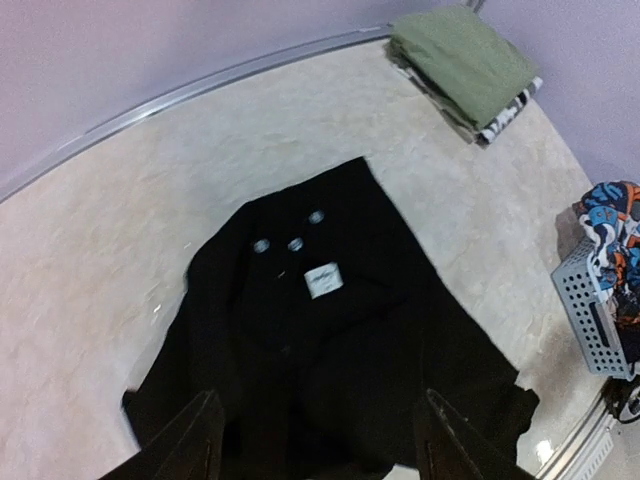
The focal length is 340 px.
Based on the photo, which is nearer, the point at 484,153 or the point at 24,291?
the point at 24,291

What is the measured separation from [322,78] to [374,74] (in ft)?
0.279

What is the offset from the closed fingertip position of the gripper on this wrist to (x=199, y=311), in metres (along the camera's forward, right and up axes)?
(0.200, -0.108, -0.017)

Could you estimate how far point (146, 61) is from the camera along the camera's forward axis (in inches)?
13.82

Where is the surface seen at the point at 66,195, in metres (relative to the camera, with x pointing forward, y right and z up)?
(0.344, -0.313, 0.050)

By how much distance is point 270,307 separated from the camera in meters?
0.319

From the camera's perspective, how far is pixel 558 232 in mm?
455

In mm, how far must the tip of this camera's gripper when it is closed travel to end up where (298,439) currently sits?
243

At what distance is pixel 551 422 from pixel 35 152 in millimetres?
816

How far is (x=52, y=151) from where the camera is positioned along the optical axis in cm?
35.8

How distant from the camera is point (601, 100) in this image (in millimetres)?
455

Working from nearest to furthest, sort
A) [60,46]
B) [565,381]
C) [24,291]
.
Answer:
[60,46], [24,291], [565,381]

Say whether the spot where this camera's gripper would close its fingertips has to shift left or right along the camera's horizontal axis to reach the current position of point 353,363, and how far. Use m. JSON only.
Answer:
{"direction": "right", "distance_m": 0.036}

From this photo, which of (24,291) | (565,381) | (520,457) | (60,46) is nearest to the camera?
(60,46)

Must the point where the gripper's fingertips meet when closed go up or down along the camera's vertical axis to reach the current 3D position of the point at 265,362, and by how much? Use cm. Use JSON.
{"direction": "down", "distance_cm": 6.8}

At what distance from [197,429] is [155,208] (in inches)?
13.27

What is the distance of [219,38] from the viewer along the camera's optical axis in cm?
38.8

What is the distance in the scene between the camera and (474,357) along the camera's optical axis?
0.342 metres

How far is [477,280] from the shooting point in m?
0.402

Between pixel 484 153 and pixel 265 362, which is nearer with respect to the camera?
pixel 265 362

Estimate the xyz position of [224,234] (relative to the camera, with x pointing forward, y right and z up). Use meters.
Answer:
(0.324, -0.091, 0.001)

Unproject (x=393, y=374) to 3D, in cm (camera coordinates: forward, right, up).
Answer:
(32.6, 7.9, -14.4)

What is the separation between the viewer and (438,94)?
0.458 m

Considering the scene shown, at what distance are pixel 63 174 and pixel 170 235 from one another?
182mm

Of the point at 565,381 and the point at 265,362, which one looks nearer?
the point at 265,362

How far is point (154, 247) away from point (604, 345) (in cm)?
61.2

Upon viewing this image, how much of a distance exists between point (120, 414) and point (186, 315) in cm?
14.5
